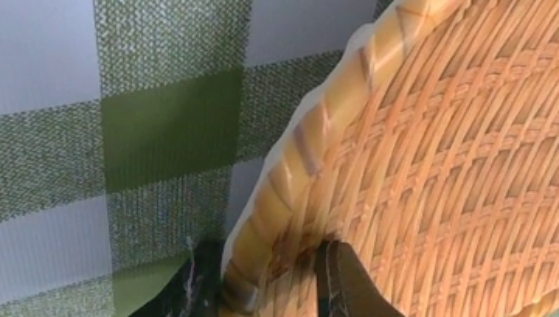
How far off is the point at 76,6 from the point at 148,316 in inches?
1.78

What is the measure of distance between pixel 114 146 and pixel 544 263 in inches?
5.37

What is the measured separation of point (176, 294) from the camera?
108 mm

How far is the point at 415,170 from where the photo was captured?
0.14 meters

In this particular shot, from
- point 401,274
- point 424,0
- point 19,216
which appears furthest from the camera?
point 401,274

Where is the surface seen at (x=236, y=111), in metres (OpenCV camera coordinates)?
(-0.008, -0.009, 0.124)

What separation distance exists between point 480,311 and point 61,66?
144 millimetres

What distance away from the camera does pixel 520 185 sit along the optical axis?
0.544 feet

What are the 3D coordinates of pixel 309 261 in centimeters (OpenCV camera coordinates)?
(0.7, 2.2, 14.5)

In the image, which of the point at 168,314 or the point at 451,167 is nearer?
the point at 168,314

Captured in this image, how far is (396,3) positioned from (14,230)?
76 millimetres

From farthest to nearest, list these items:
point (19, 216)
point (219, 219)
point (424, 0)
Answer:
point (219, 219) > point (19, 216) > point (424, 0)

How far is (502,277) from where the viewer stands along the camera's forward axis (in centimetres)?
18.9

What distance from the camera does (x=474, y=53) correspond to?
0.13m

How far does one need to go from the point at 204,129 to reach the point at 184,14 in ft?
0.08

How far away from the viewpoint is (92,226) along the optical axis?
12.8 cm

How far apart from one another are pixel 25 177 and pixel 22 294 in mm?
31

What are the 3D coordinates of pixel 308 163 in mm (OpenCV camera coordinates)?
(5, 1, 109)

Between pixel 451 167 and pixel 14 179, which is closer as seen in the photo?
pixel 14 179

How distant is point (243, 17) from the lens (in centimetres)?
11.0

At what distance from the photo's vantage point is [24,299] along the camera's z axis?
0.13m

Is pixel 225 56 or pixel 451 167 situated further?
pixel 451 167

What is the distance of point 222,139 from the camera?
12.7 cm
